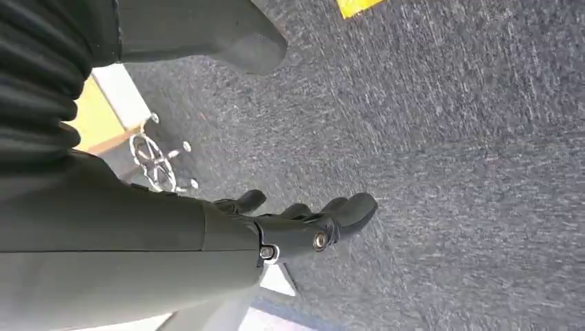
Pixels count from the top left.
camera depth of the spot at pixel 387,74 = 25.6 inches
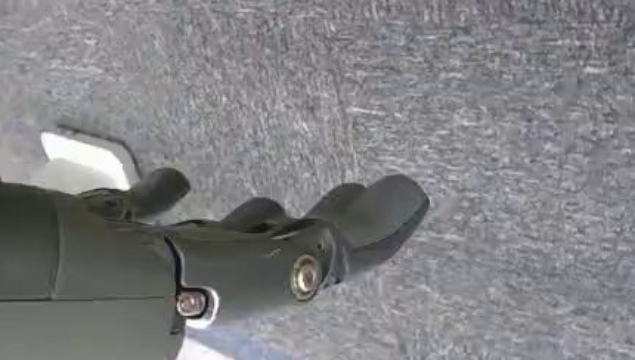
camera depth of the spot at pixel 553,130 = 29.1 inches
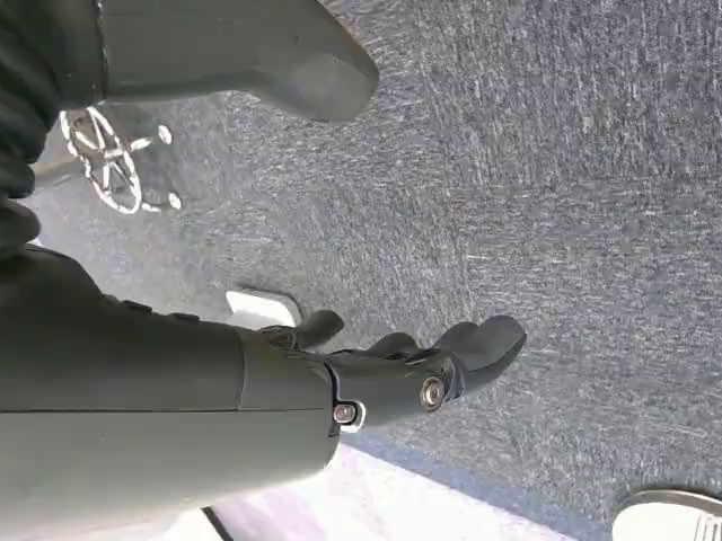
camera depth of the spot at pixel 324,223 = 40.8 inches
